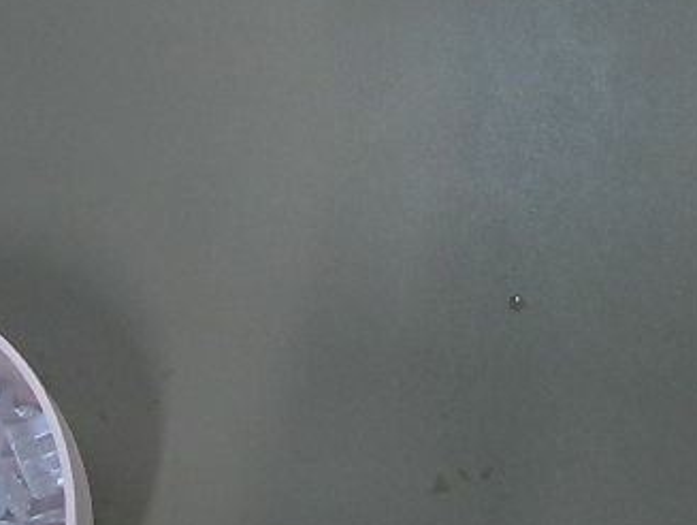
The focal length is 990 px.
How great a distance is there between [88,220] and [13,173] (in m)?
0.050

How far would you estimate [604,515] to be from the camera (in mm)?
411

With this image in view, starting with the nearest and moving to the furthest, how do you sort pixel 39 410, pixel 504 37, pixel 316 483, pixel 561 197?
pixel 39 410
pixel 316 483
pixel 561 197
pixel 504 37

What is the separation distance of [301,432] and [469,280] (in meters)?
0.103

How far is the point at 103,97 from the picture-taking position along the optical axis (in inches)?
19.95

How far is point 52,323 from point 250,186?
11.5cm

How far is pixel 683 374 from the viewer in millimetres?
426

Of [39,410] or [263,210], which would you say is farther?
[263,210]

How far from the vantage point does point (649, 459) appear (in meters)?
0.416

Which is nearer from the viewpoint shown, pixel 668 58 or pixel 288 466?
pixel 288 466

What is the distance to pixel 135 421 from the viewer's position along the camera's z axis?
1.469 ft

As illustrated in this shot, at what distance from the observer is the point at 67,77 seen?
51.3 cm

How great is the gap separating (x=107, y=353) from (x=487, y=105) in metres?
0.216

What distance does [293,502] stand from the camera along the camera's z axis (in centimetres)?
42.8

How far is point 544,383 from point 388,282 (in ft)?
0.273

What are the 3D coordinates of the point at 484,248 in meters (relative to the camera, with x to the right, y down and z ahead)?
(0.063, -0.006, 0.456)

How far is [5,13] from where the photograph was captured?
20.91 inches

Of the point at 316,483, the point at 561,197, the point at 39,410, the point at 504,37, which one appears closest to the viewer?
the point at 39,410

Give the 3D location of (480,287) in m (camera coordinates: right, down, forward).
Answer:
(0.060, 0.011, 0.450)

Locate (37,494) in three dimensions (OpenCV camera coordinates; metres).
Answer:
(-0.122, 0.091, 0.385)

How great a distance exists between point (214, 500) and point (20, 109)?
22.8 cm

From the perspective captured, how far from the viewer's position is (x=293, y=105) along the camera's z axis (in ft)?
1.614

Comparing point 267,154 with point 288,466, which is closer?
point 288,466
